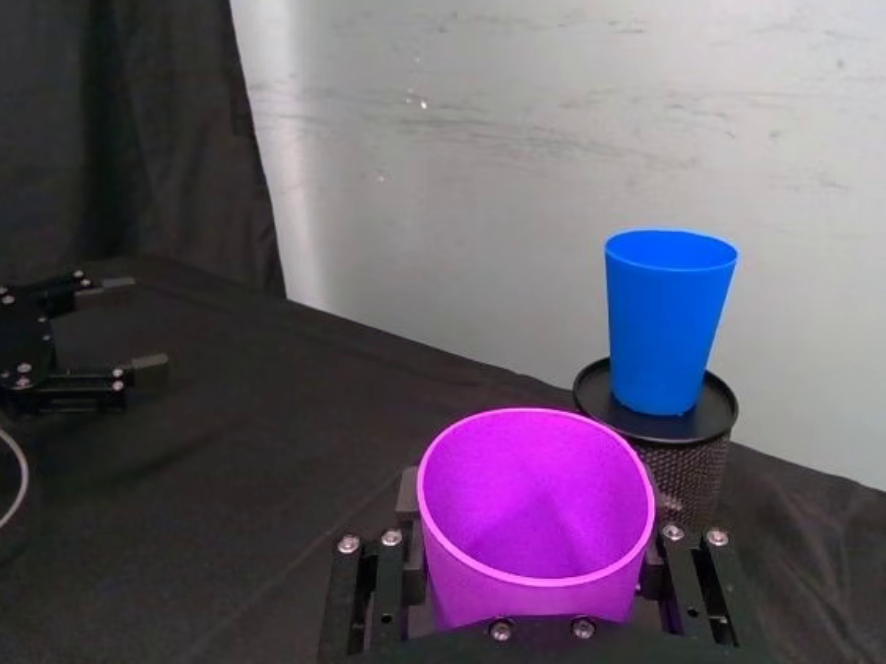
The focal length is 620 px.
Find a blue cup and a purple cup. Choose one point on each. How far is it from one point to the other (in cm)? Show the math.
Blue cup: at (669, 276), depth ≈ 27.5 cm
Purple cup: at (536, 499), depth ≈ 16.3 cm
Difference in the image plane ≈ 9.1 cm
Depth difference = 27.5 − 16.3 = 11.2 cm
Distance = √(difference in the image plane² + depth difference²) = √(9.1² + 11.2²) = 14.4 cm
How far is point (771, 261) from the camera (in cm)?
67.9
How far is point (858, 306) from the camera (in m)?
0.65
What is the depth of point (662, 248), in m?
0.33
